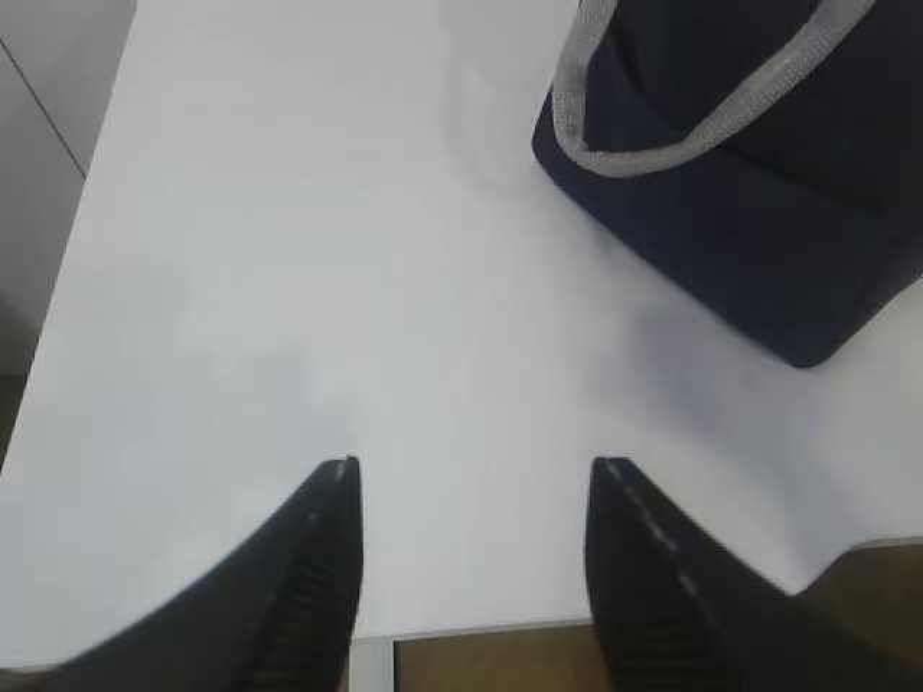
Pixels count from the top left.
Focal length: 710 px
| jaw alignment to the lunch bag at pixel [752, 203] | right by 5 inches, up by 0 inches |
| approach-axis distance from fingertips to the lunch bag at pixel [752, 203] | 9 inches |
